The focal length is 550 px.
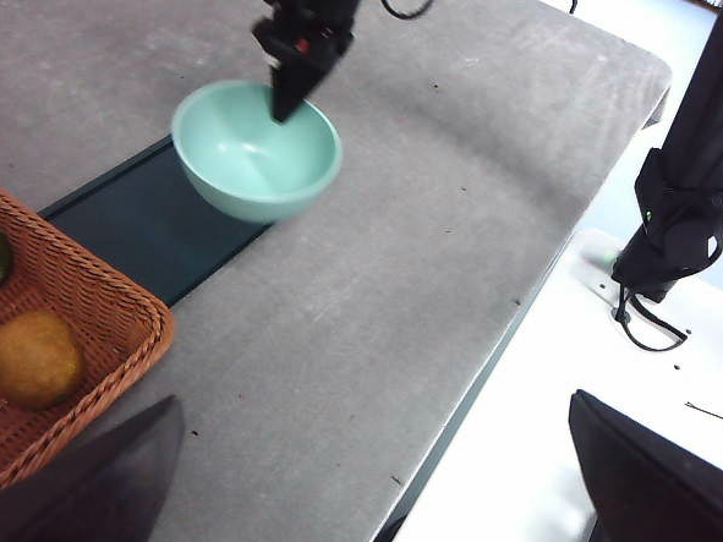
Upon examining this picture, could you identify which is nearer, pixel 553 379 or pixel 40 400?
pixel 40 400

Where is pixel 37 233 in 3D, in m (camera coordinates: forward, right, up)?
(0.451, -0.257, 0.030)

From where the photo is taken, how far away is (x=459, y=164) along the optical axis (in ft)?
2.190

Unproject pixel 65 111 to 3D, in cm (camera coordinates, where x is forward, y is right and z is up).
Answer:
(63.2, -32.8, 17.7)

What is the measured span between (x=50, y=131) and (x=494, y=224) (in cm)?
49.1

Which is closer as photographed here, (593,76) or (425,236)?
(425,236)

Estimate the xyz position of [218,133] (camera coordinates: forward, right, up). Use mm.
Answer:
(542, -138, 132)

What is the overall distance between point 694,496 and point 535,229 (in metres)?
0.563

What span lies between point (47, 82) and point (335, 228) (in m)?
0.388

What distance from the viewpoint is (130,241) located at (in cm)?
52.9

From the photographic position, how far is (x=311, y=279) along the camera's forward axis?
1.746ft

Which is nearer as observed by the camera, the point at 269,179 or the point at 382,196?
the point at 269,179

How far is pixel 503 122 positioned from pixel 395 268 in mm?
304

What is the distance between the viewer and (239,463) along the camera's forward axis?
0.420m

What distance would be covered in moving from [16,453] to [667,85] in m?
0.943

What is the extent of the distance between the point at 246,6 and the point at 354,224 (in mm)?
442

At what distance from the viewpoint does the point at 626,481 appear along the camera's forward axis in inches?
3.76

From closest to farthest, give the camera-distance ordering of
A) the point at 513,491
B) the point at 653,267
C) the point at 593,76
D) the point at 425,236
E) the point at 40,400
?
the point at 40,400
the point at 513,491
the point at 653,267
the point at 425,236
the point at 593,76

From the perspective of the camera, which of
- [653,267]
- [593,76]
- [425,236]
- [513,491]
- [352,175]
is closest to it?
[513,491]

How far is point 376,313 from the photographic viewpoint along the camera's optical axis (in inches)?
20.39

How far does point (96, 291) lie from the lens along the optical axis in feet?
1.446

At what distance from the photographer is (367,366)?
1.585ft

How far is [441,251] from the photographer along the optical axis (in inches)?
22.72
